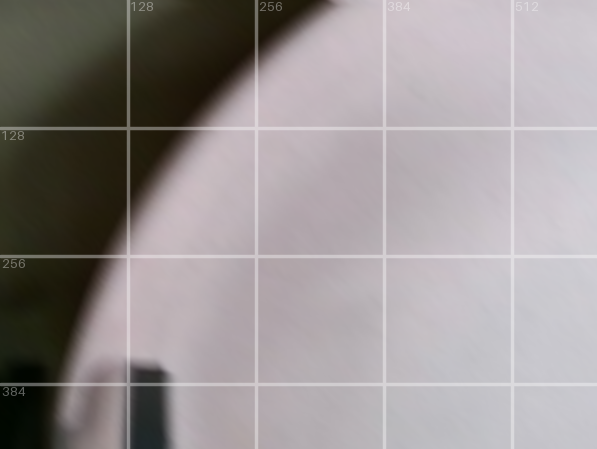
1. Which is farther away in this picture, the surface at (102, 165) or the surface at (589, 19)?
The surface at (589, 19).
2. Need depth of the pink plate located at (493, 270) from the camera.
Close to 0.196 m.
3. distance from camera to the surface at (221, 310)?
I'd estimate 0.169 m.
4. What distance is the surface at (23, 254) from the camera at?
0.155 m from the camera.
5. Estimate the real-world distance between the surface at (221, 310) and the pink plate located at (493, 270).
About 0.062 m.
